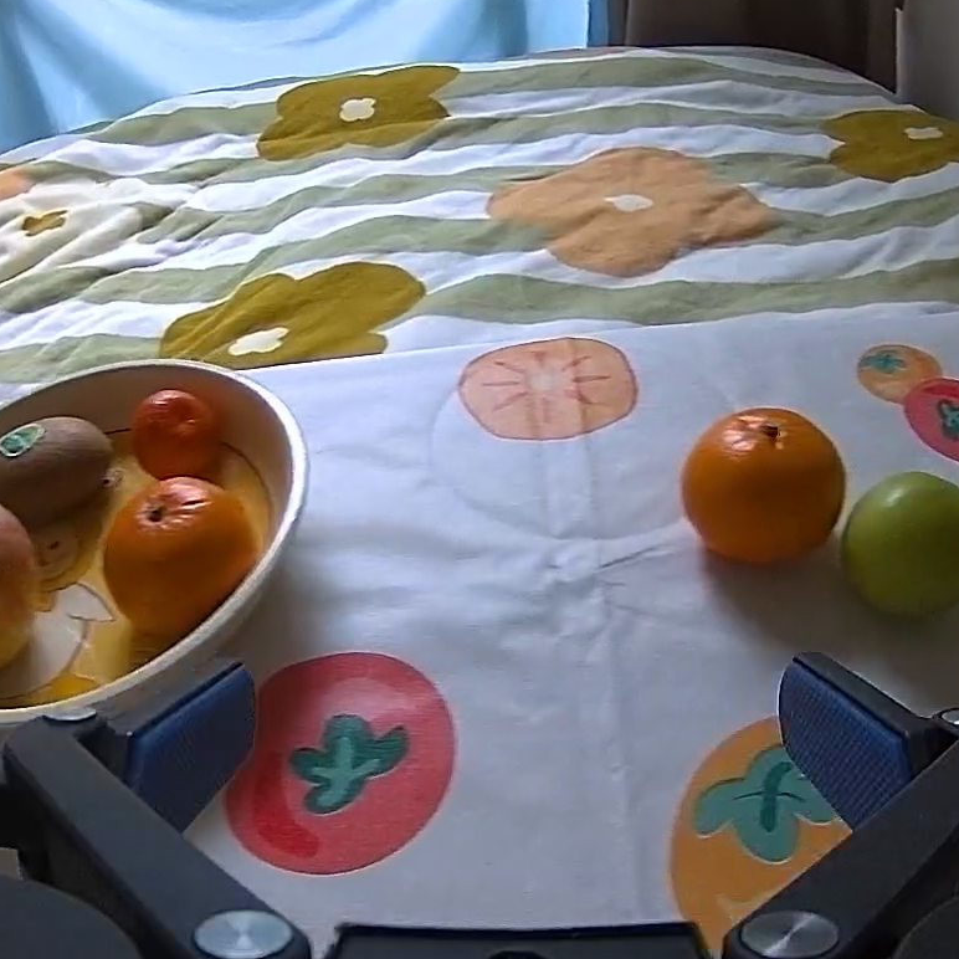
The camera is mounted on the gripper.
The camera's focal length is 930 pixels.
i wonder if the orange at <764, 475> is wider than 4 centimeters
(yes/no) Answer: Yes
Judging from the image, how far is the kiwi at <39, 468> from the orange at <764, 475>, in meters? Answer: 0.279 meters
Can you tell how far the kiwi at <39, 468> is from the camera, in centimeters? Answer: 34.1 centimeters
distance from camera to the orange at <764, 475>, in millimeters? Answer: 308 millimeters
